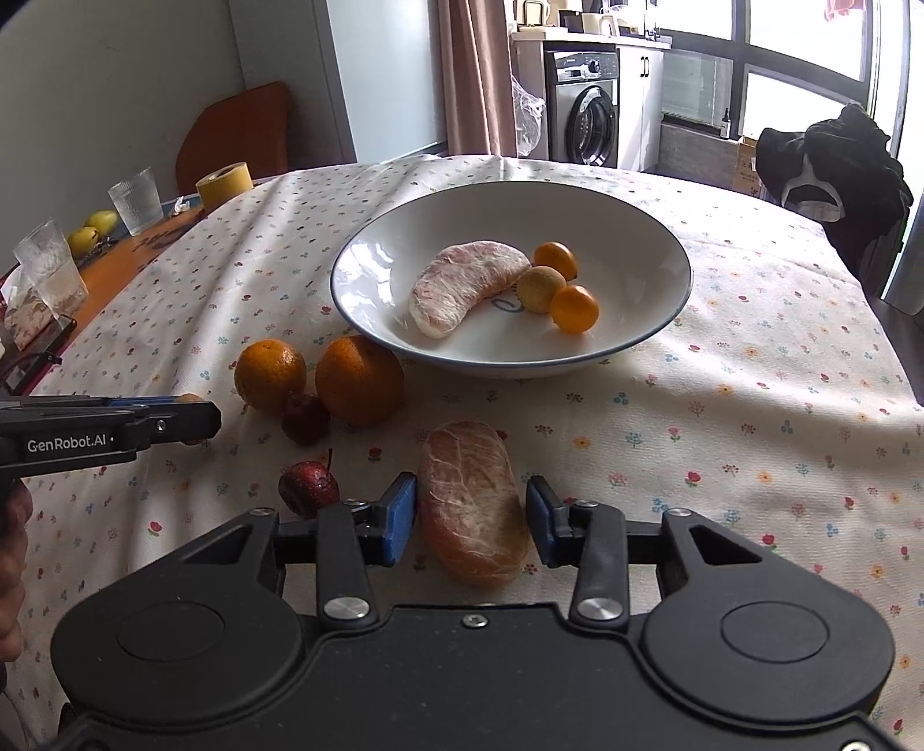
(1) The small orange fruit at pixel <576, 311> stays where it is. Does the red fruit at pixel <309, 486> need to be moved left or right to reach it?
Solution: Right
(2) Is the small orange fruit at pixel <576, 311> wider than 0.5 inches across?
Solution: Yes
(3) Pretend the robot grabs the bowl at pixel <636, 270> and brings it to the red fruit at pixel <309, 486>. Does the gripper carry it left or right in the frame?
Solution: Left
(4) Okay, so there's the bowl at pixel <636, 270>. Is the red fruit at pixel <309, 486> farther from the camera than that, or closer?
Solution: Closer
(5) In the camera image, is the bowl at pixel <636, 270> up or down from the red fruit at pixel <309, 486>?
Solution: Up
